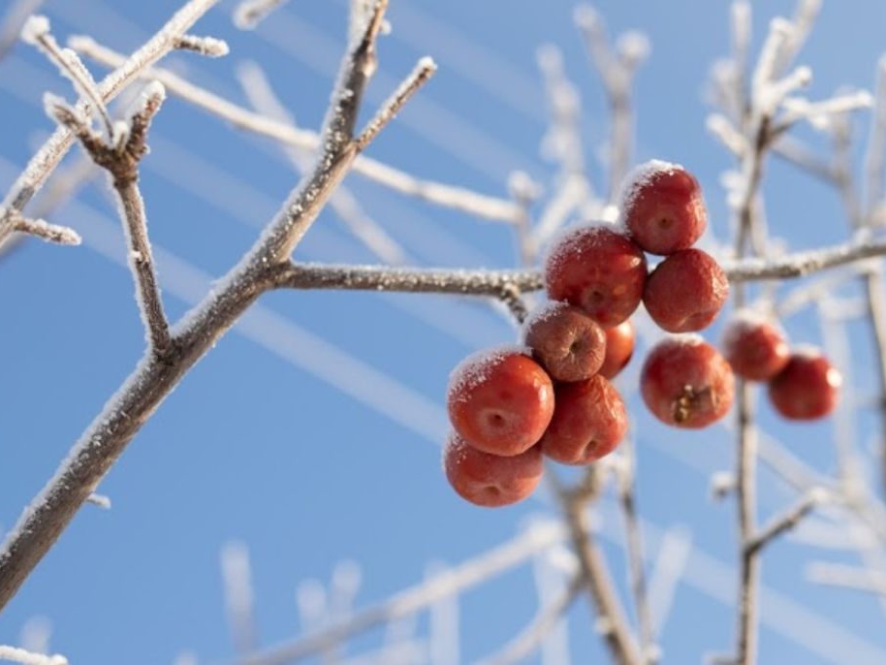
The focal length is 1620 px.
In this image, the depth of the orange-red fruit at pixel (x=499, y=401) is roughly 38 centimetres.
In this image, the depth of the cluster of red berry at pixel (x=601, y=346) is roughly 39 centimetres.
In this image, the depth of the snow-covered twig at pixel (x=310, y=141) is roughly 50 centimetres.
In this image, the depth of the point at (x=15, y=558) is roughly 34 centimetres.
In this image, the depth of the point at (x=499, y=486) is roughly 40 centimetres.
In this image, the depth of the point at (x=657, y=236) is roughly 39 centimetres.
